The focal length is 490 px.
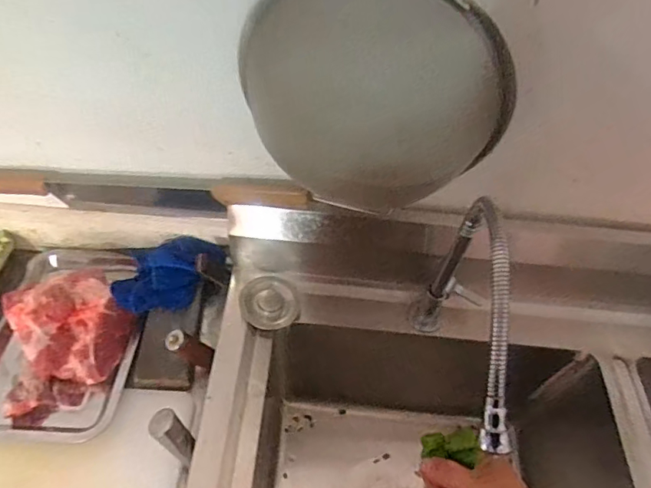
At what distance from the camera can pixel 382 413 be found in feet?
2.906

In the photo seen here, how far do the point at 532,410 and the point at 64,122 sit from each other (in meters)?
0.828

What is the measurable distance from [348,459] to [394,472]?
3.23 inches

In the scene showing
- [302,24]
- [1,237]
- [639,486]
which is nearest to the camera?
[302,24]

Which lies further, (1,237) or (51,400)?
(1,237)

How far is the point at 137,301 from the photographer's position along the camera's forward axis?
0.688 m

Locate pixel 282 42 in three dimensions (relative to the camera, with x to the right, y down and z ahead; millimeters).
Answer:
(-41, -188, 457)

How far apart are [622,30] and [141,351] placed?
70.4cm

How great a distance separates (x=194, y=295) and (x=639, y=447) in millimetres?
623

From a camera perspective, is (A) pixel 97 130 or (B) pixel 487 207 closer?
(B) pixel 487 207

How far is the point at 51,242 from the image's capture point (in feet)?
2.577

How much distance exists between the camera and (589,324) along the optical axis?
77.3 centimetres

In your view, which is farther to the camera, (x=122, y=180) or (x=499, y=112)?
(x=122, y=180)

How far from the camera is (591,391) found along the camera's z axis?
679 mm

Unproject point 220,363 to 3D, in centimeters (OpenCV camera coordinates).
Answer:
(-13.8, 15.6, 64.0)

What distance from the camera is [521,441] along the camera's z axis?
86.5 cm

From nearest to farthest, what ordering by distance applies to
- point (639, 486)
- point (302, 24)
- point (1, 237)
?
1. point (302, 24)
2. point (639, 486)
3. point (1, 237)

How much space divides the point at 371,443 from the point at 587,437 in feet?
1.124

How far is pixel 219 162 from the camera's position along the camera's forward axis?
622 millimetres

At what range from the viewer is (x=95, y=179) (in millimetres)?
660

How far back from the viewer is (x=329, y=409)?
891 millimetres

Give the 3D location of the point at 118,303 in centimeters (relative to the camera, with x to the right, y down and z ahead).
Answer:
(-29.0, 8.3, 67.8)

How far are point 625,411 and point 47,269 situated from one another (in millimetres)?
864
